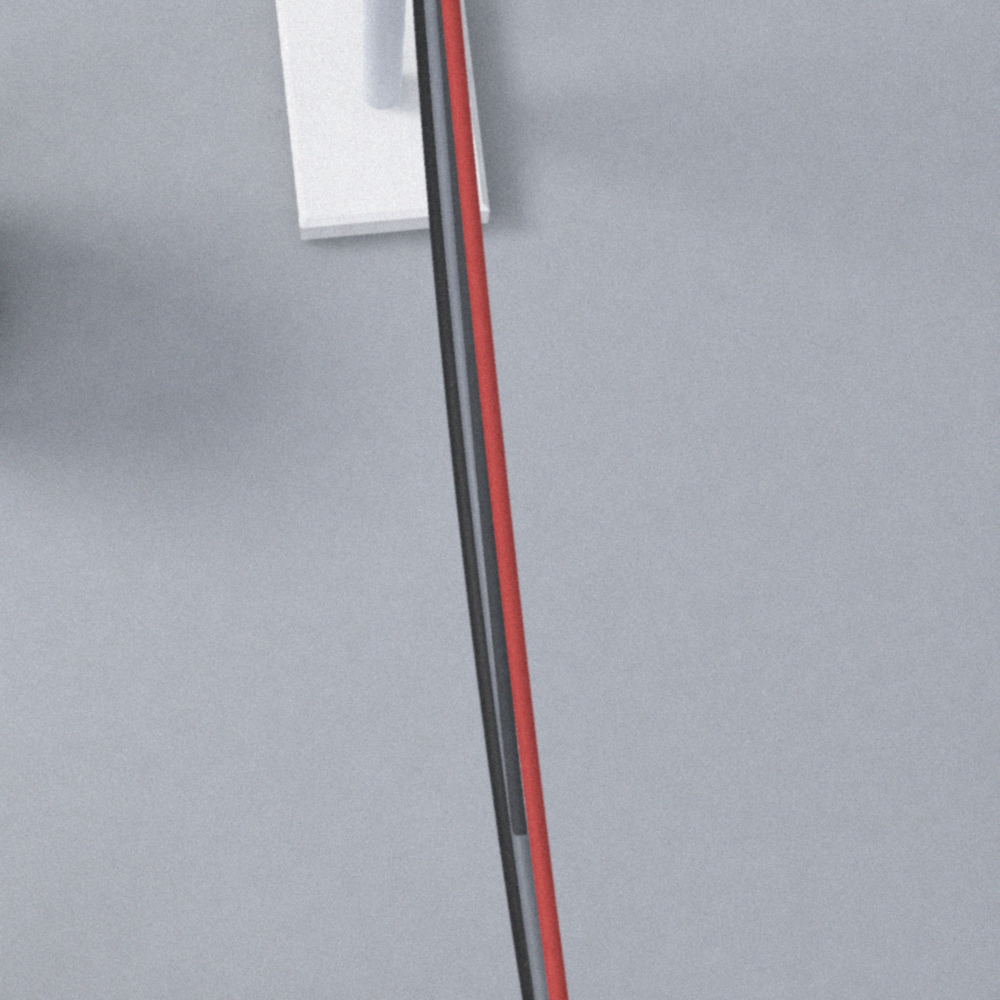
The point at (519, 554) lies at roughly 35.9 inches from the camera.
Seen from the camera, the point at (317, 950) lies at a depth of 34.6 inches.
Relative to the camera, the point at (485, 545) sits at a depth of 26.4 inches.
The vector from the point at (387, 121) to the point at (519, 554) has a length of 5.3 inches.
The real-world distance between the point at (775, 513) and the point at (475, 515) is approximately 9.6 inches.
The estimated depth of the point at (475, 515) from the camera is 27.2 inches.
